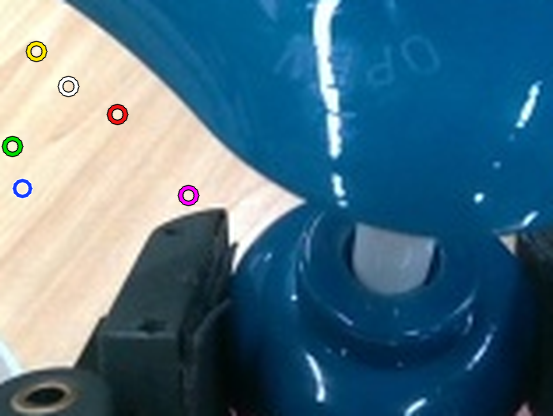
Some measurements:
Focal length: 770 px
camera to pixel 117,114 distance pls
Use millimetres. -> 394 mm.
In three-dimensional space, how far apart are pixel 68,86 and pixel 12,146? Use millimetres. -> 46 mm.
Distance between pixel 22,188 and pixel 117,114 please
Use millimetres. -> 61 mm.
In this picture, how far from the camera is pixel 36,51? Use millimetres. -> 427 mm.
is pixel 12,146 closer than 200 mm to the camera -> Nope.
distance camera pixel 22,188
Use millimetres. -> 366 mm.
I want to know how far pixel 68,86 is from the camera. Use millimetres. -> 408 mm.
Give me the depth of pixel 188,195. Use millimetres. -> 357 mm.
